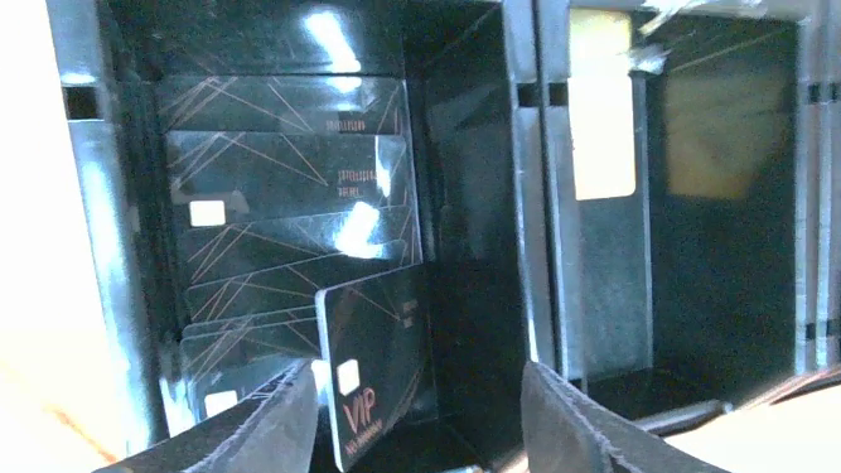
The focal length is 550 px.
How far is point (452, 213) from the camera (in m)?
0.199
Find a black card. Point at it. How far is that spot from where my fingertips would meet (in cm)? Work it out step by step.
Where the fingertips would meet: pixel (418, 372), depth ≈ 14.9 cm
Black card: pixel (266, 104), depth ≈ 19.5 cm
Ahead = object depth - fingertip depth = 19.5 - 14.9 = 4.6 cm
Right of the fingertips ≈ -5.5 cm
Down from the fingertips ≈ -9.1 cm
Straight-line distance = √(ahead² + right² + down²) = √(4.6² + (-5.5)² + (-9.1)²) = 11.6 cm
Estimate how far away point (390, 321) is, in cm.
20.7
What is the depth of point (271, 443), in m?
0.107
